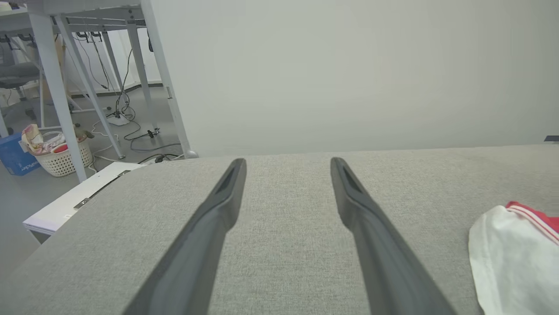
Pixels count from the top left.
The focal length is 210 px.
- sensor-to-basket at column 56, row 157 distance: 100 centimetres
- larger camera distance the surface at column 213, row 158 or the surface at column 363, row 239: the surface at column 213, row 158
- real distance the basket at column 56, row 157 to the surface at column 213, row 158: 110 centimetres
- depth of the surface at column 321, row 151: 67 centimetres
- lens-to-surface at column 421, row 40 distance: 50 centimetres
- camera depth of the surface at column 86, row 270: 22 centimetres
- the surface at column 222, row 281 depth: 21 centimetres
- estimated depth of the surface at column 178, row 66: 57 centimetres
